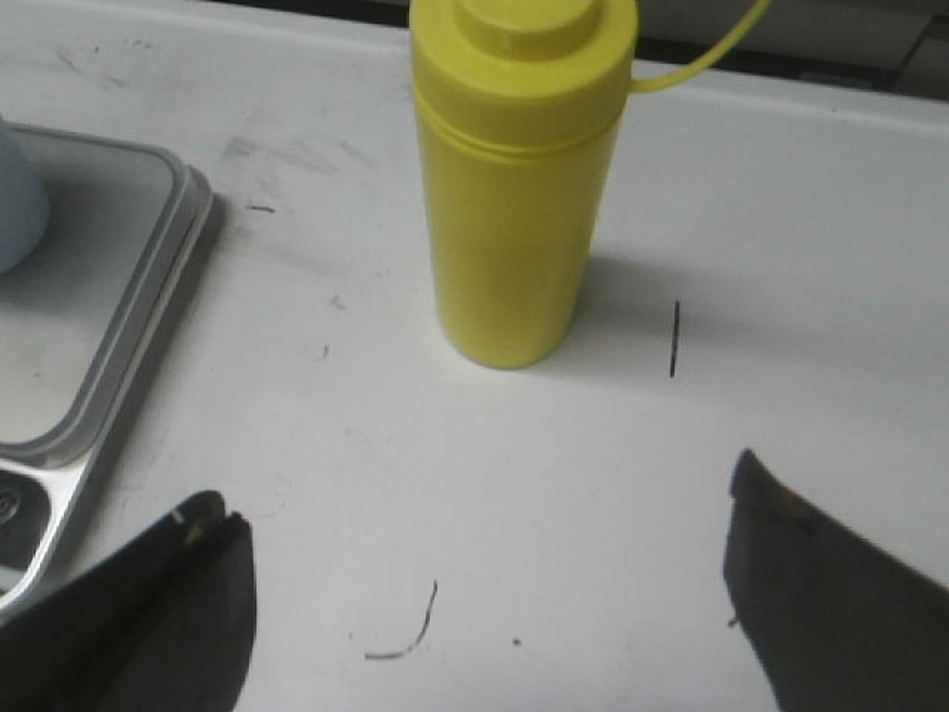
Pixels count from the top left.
Operator: hmm, the scale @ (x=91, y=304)... left of my hand or right? Tell me briefly.
Robot: Left, as far as I can tell.
Operator: How much should the claw move across and up or down to aim at the bottle @ (x=522, y=82)? Answer in a sentence.
Robot: Translate 0.9 cm right and 6.7 cm up.
Operator: Compute the distance along the gripper's forward axis from the finger tips to the bottle @ (x=522, y=82). Tell me briefly.
Robot: Close to 9.1 cm.
